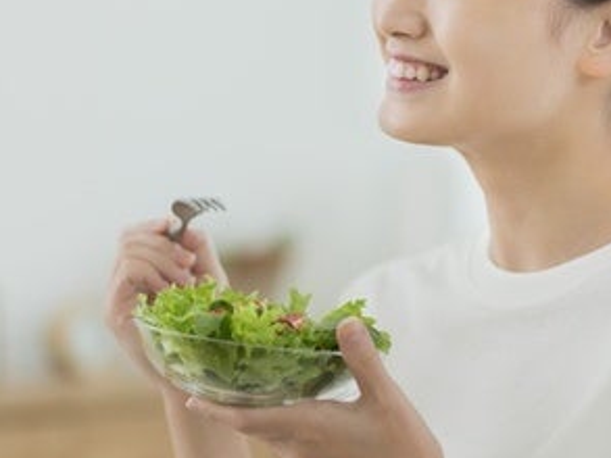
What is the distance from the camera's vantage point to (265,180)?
14.2 ft

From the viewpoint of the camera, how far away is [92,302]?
4.05 metres

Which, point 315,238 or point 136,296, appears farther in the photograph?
point 315,238

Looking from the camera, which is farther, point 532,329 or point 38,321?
point 38,321

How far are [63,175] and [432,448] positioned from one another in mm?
2887

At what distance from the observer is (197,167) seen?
13.9 feet

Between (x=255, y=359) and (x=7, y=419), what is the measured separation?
2498mm

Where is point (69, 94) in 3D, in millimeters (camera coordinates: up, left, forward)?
(316, 554, 4076)

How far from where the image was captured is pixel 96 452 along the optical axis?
3.79 metres

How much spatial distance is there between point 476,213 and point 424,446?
285 centimetres

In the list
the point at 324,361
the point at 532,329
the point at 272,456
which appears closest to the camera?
the point at 324,361

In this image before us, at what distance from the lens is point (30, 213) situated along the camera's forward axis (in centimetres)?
405

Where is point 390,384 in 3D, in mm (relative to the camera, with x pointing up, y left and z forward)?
(-113, -62, 1263)

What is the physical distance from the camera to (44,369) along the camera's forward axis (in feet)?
13.3

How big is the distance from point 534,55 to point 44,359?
278 centimetres

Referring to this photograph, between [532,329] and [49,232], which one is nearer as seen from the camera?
[532,329]

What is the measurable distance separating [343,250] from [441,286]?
2.81 metres

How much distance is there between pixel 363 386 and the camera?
4.12 feet

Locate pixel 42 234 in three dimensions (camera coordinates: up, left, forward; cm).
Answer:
(-1, 61, 407)

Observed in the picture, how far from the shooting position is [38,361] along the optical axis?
13.3 ft

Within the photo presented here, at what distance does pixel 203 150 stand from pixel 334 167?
37 cm

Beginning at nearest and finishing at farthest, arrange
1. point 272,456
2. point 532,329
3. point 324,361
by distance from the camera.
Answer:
point 324,361
point 532,329
point 272,456

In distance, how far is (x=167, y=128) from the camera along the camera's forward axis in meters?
4.20
